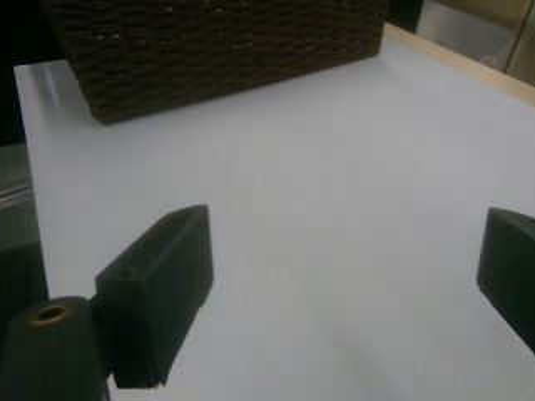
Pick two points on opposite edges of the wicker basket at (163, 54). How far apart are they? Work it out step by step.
True span ≈ 32.5 cm
Edges: (69, 61), (351, 61)
Span in pixels = 351 − 69 = 282 px
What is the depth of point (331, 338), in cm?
21.3
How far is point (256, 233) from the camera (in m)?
0.271
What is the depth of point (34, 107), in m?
0.391
